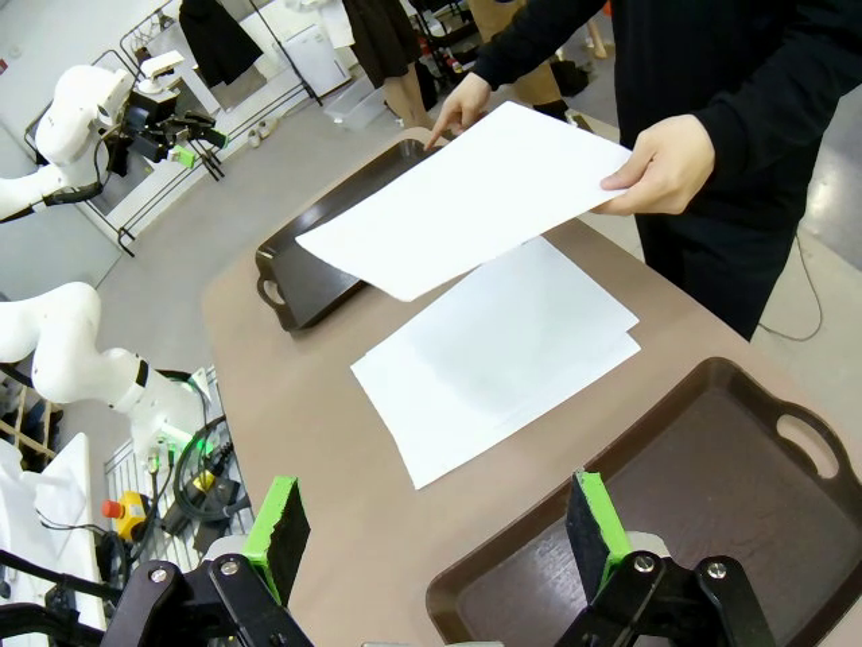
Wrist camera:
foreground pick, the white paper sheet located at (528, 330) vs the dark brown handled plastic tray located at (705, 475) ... The dark brown handled plastic tray.
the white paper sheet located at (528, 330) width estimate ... 315 millimetres.
